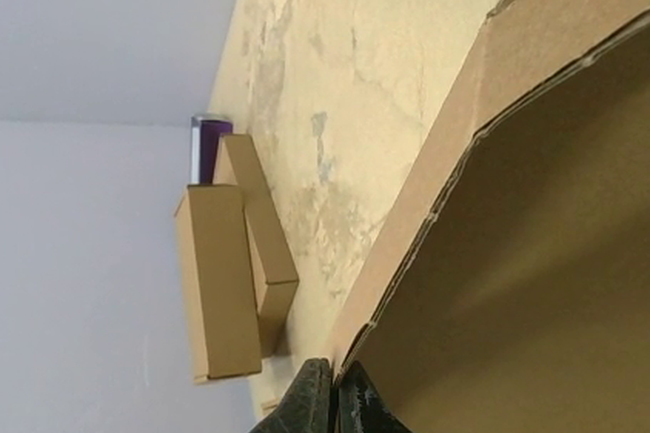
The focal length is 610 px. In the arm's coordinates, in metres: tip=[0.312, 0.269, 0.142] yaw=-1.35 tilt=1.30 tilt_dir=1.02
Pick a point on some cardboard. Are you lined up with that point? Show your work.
Cardboard: pixel (587, 288)
Spot straight below the gripper: (439, 364)
Offset right in the image ≈ 0.025 m
Offset up in the image ≈ 0.021 m
Image right, in the arm's axes = (cos(yaw), sin(yaw)) = (cos(-1.35), sin(-1.35)) = (0.219, -0.976)
Image up, in the arm's axes = (-sin(yaw), cos(yaw)) = (0.976, 0.219)
Move = offset right · image right + offset up · image up = 0.025 · (0.219, -0.976) + 0.021 · (0.976, 0.219) = (0.026, -0.020) m
New position = tip + move = (0.312, 0.269) + (0.026, -0.020) = (0.338, 0.249) m
Distance to move = √(0.026² + (-0.020)²) = 0.033 m
Lined up (within 0.02 m)? 0.033 ≥ 0.02, so no
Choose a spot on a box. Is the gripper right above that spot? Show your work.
Box: pixel (214, 261)
Spot straight below the gripper: (439, 364)
Offset right in the image ≈ -0.424 m
Offset up in the image ≈ -0.001 m
Image right, in the arm's axes = (cos(yaw), sin(yaw)) = (cos(-1.35), sin(-1.35)) = (0.219, -0.976)
Image up, in the arm's axes = (-sin(yaw), cos(yaw)) = (0.976, 0.219)
Move = offset right · image right + offset up · image up = -0.424 · (0.219, -0.976) + (-0.001) · (0.976, 0.219) = (-0.094, 0.414) m
New position = tip + move = (0.312, 0.269) + (-0.094, 0.414) = (0.218, 0.683) m
Distance to move = √((-0.094)² + 0.414²) = 0.425 m
Lined up (within 0.02 m)? 0.425 ≥ 0.02, so no
